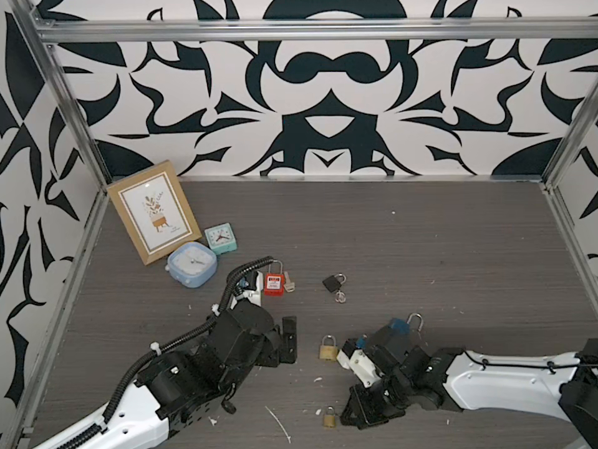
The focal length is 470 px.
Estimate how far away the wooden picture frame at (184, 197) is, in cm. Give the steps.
Endpoints: (168, 158), (201, 236)
Physical size ≈ 19.0 cm
Size in the image = sqrt((201 - 168)^2 + (236 - 158)^2) = 85 px
Depth = focal length * physical size / size in the image = 470 * 19.0 / 85 = 105.1 cm
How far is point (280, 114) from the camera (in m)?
1.148
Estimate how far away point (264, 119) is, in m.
1.148
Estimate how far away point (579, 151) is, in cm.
118.1
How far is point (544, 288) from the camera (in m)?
1.043
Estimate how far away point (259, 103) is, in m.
1.116
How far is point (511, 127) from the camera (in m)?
1.174
